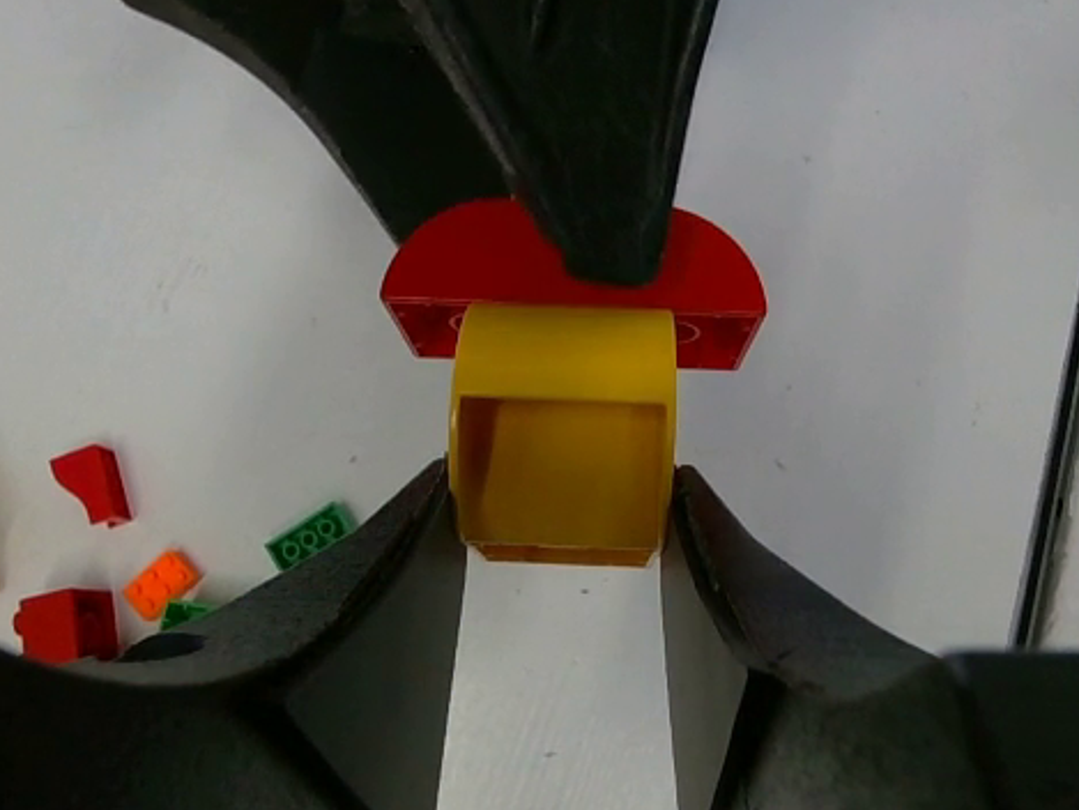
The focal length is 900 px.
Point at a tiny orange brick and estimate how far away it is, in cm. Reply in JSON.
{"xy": [171, 576], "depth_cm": 35.2}
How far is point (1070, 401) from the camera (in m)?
0.396
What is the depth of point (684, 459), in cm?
38.2
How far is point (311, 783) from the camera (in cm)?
6.9
